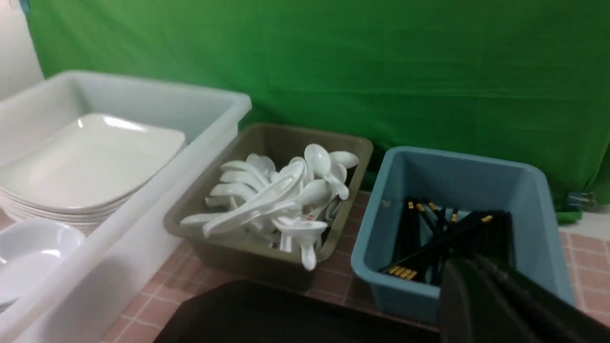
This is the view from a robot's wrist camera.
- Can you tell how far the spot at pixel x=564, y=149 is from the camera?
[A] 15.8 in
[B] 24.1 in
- [B]
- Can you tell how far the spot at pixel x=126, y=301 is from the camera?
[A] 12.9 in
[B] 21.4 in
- [B]
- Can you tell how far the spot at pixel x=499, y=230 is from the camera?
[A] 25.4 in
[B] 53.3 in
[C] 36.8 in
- [A]
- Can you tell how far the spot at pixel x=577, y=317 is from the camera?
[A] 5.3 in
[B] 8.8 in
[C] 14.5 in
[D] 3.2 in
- [D]
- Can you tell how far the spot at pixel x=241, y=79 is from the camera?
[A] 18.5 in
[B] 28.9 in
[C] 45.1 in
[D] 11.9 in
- [B]
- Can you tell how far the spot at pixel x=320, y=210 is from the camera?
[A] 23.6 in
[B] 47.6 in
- [A]
